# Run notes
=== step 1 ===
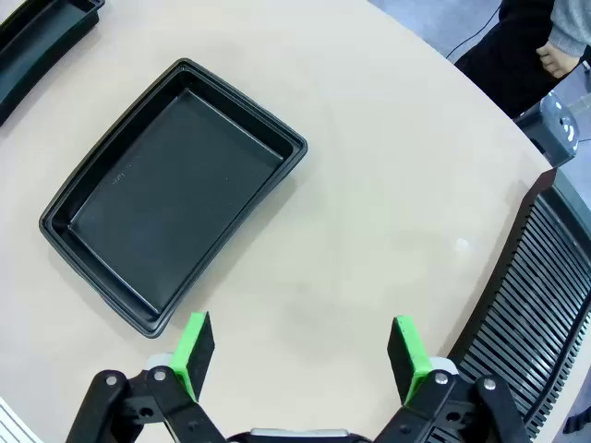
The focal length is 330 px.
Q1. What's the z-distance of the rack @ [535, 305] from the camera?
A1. 276 millimetres or so.

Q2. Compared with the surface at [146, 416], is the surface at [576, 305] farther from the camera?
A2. yes

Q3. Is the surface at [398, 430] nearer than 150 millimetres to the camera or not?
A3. yes

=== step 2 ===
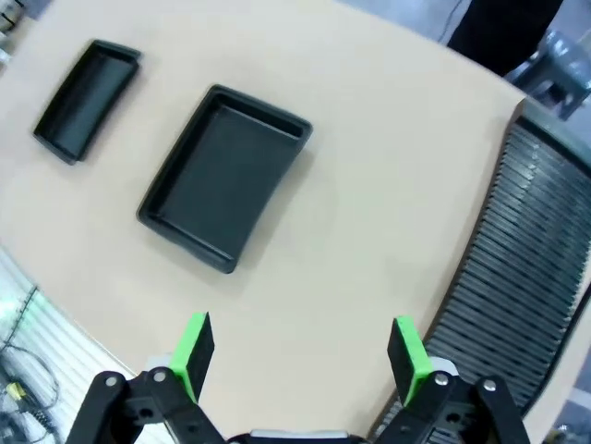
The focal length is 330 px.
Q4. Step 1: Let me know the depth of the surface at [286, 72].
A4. Somewhere near 294 millimetres.

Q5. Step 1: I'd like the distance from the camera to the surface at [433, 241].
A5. I'd estimate 291 millimetres.

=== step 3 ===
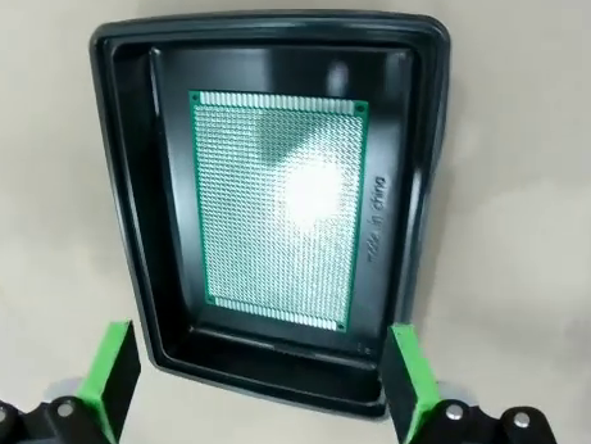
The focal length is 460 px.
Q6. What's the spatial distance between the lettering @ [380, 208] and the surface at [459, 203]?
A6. Close to 35 millimetres.

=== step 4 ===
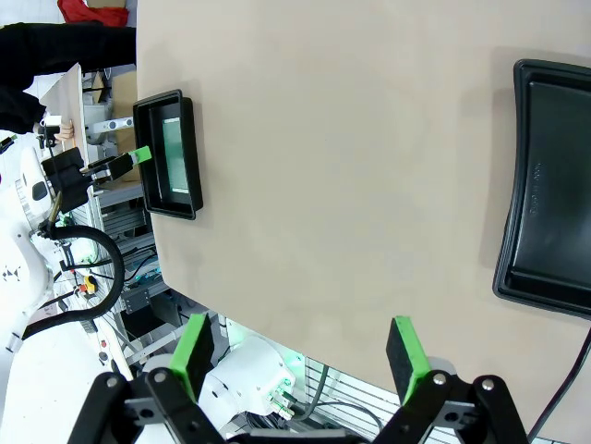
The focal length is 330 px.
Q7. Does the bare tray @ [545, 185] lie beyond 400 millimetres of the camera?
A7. no

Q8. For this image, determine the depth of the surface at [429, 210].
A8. The camera is 287 millimetres from the surface at [429, 210].

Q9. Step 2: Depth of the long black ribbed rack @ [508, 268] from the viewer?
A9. 327 millimetres or so.

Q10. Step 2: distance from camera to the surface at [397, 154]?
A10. 377 millimetres, roughly.

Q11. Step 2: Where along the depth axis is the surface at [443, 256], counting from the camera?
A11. Looks like 357 millimetres.

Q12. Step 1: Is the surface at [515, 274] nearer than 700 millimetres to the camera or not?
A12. yes

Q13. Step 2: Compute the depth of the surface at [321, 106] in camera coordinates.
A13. The camera is 391 millimetres from the surface at [321, 106].

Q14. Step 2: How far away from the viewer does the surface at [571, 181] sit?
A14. The camera is 331 millimetres from the surface at [571, 181].

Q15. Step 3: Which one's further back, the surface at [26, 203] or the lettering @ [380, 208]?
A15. The surface at [26, 203] sits farther back.

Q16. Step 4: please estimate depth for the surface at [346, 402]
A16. About 622 millimetres.

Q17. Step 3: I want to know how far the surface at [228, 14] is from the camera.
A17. It's roughly 146 millimetres from the lens.

